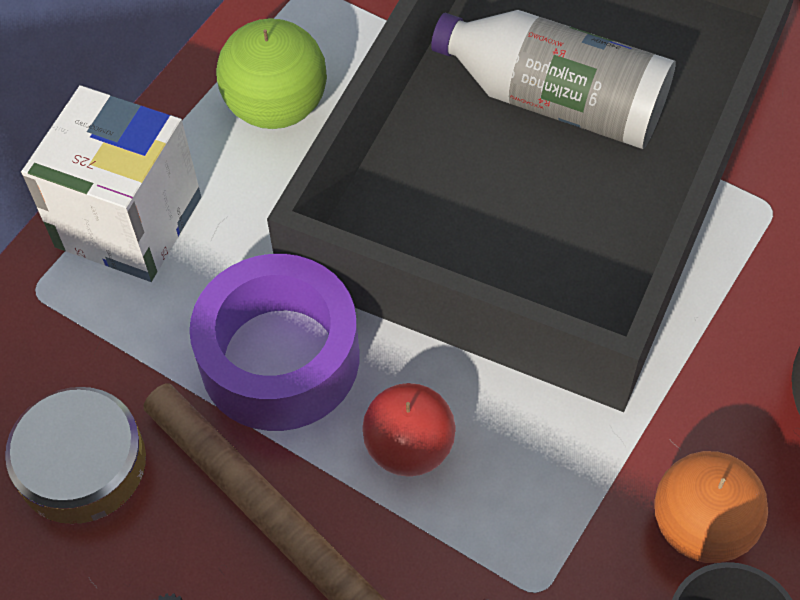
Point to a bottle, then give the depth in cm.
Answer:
(561, 72), 98.1 cm

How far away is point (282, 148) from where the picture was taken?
3.380 ft

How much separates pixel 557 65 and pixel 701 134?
0.422 ft

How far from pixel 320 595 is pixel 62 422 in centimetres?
20.0

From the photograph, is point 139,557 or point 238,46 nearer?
point 139,557

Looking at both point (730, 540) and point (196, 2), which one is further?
point (196, 2)

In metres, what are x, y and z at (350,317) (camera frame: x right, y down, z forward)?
(-0.033, 0.012, 0.900)

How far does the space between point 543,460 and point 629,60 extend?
0.29 meters

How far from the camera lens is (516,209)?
994 millimetres

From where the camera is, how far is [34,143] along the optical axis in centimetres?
143.8

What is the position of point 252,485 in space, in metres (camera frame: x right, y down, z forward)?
(-0.093, 0.117, 0.866)

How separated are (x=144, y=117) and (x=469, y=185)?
24.1 centimetres

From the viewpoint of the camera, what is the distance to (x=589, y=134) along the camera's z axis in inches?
40.44

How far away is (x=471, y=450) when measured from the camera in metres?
0.90

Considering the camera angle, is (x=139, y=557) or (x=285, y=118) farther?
(x=285, y=118)

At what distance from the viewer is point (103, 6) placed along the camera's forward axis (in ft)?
4.71

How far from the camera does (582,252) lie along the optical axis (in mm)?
975

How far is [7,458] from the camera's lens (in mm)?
871
